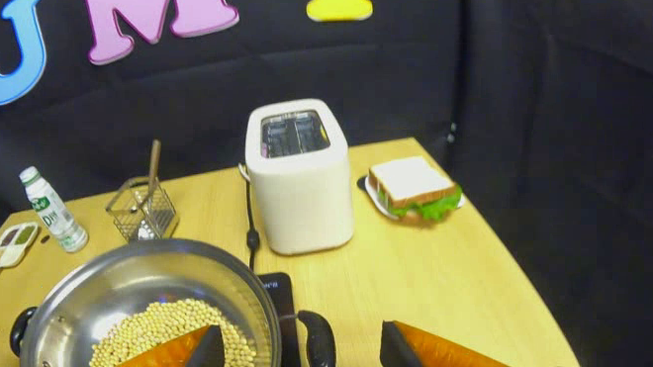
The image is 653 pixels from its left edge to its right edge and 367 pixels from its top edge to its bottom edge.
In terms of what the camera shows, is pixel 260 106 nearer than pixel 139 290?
No

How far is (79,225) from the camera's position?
49.2 centimetres

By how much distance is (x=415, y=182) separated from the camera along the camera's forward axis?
468 millimetres

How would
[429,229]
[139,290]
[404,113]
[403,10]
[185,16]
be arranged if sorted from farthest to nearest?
[404,113]
[403,10]
[185,16]
[429,229]
[139,290]

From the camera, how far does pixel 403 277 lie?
1.244 ft

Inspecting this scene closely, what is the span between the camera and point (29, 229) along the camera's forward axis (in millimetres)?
504

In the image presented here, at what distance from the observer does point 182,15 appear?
56.8 cm

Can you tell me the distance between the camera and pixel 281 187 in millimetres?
358

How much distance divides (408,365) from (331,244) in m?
0.332

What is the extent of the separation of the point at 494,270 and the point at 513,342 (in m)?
0.117

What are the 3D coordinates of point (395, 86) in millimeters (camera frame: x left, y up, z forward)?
(-191, 299, 821)

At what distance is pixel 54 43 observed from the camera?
479 mm

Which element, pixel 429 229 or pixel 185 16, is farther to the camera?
pixel 185 16

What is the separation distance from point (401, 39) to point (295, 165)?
2.015 feet

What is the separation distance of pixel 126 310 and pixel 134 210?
0.193 meters

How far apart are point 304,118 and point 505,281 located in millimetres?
396

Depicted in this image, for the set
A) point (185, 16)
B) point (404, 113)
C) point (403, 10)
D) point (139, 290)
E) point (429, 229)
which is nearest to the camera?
point (139, 290)

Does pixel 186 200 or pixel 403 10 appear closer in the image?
pixel 186 200

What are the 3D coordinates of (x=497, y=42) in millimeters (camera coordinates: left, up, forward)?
(-467, 429, 688)

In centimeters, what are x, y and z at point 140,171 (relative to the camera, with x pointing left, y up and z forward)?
(50.0, 4.0, 75.7)

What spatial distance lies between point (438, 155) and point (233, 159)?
0.645 m

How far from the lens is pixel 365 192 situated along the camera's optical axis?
1.780 feet

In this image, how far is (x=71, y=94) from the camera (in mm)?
575
